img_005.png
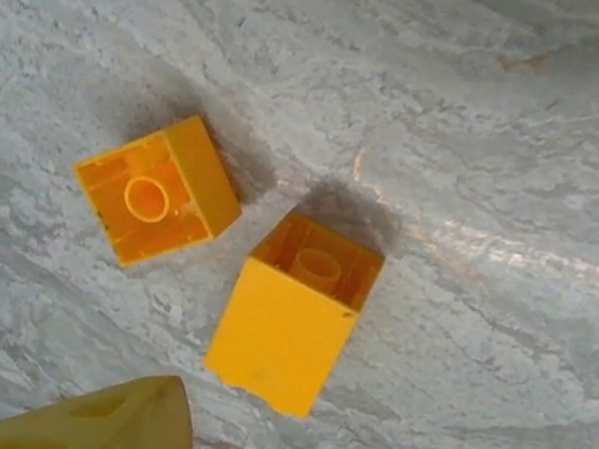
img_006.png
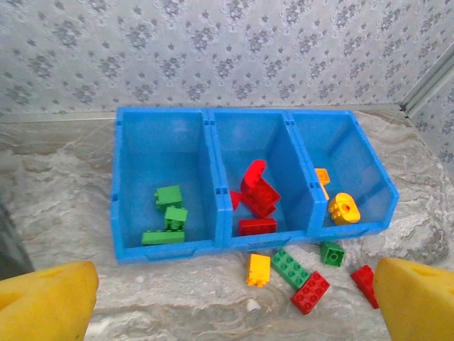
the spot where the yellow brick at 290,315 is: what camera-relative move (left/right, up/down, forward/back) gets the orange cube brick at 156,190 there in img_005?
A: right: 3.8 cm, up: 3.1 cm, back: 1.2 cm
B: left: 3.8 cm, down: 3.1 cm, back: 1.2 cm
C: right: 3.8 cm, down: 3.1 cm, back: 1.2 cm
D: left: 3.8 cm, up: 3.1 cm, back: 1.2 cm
C
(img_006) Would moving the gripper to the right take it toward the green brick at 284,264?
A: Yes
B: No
A
